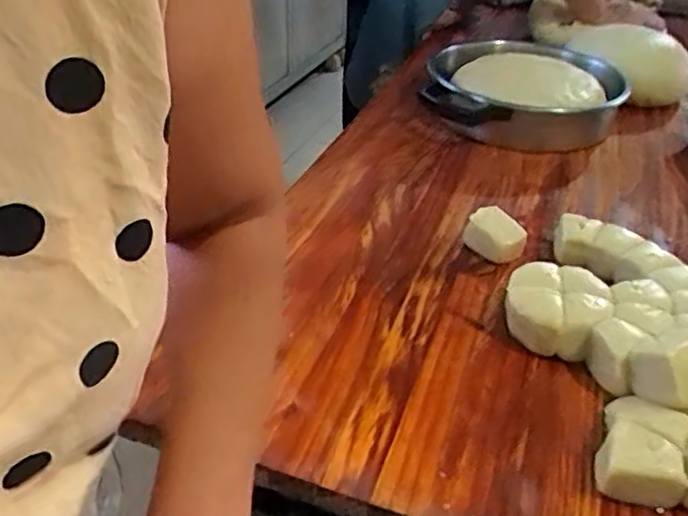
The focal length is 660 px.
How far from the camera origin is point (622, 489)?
513mm

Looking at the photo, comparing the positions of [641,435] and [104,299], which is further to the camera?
[641,435]

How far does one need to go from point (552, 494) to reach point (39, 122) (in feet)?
1.550

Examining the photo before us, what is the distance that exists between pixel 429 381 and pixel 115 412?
1.252 ft

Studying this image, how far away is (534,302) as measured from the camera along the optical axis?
2.196 ft

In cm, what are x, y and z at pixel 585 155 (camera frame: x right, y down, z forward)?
(35.7, -15.2, 98.1)

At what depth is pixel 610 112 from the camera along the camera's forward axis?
103.9cm

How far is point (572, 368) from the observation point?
0.634 metres

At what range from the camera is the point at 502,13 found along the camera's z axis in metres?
1.676

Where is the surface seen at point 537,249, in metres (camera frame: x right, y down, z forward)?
(0.241, -0.011, 0.825)

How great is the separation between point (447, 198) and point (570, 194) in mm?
165

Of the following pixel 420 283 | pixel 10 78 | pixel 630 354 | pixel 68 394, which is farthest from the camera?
pixel 420 283

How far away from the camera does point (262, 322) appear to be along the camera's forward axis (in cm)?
36.4

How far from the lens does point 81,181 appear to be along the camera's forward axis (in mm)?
231

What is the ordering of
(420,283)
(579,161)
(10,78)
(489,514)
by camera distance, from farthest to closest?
(579,161), (420,283), (489,514), (10,78)

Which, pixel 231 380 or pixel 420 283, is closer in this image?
pixel 231 380

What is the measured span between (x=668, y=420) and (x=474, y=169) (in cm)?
51.2

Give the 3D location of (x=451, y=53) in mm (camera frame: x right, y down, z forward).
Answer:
(181, -344, 1117)

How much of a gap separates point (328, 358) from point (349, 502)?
15.4 centimetres

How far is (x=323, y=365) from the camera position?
634 mm

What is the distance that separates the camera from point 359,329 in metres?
0.674

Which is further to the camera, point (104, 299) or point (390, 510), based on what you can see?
point (390, 510)

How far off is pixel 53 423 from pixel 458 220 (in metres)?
0.646
